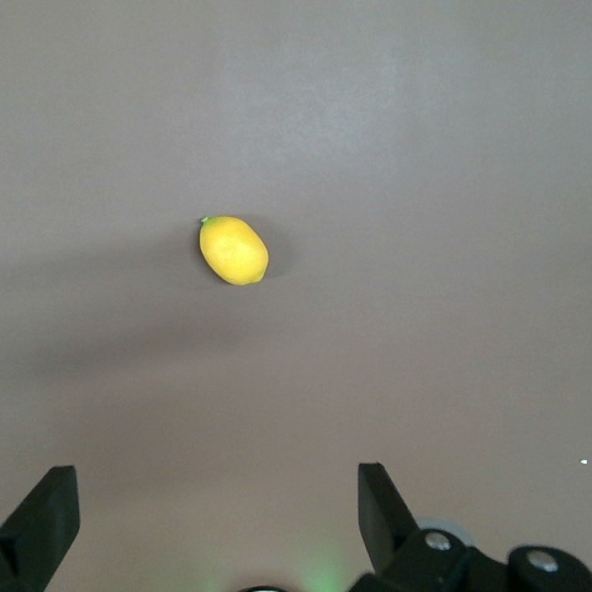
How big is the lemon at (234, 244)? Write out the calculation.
Real span ≈ 7.5 cm
Opposite edges: (234, 217), (234, 284)
Span in the image = 284 - 217 = 67 px
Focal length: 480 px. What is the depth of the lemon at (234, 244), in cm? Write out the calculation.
Depth = focal length * real span / span in the image = 480 * 7.5 / 67 = 53.7 cm
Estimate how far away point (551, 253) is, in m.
0.588
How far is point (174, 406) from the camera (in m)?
0.630
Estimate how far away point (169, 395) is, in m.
0.625
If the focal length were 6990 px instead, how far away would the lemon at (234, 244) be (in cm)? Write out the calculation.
Depth = focal length * real span / span in the image = 6990 * 7.5 / 67 = 782.5 cm
